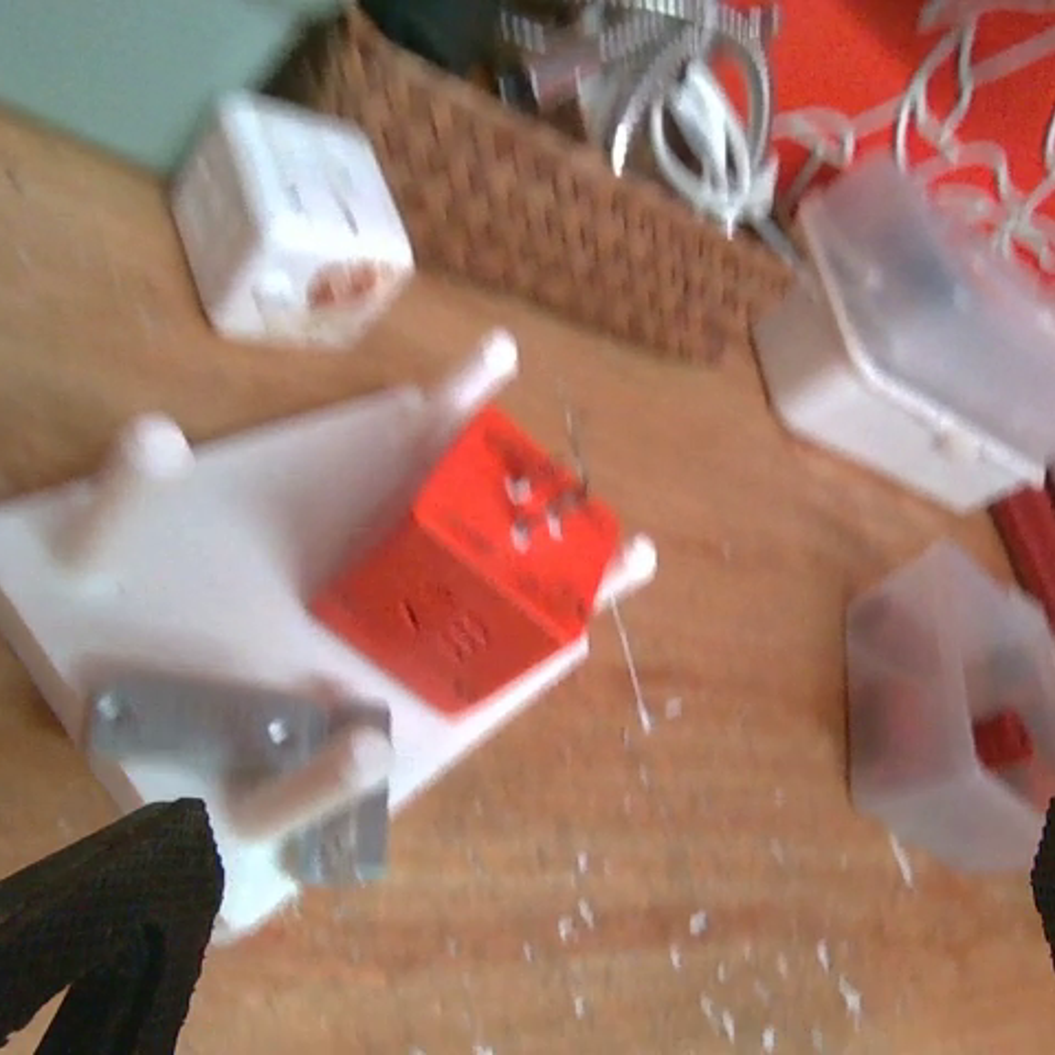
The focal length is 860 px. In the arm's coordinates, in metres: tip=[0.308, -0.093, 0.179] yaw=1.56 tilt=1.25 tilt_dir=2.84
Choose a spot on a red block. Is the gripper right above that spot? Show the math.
Red block: pixel (475, 568)
Going straight down, the gripper lands at: (151, 1042)
Error right in the image ≈ 0.023 m
Error up in the image ≈ 0.102 m
Image right, in the arm's axes = (cos(yaw), sin(yaw)) = (cos(1.56), sin(1.56)) = (0.011, 1.000)
Image up, in the arm's axes = (-sin(yaw), cos(yaw)) = (-1.000, 0.011)
Move = error right × image right + error up × image up = 0.023 × (0.011, 1.000) + 0.102 × (-1.000, 0.011) = (-0.102, 0.024) m
Goal = tip + move = (0.308, -0.093) + (-0.102, 0.024) = (0.206, -0.069) m
Distance to move = √((-0.102)² + 0.024²) = 0.105 m
Lined up (within 0.02 m)? 0.105 ≥ 0.02, so no
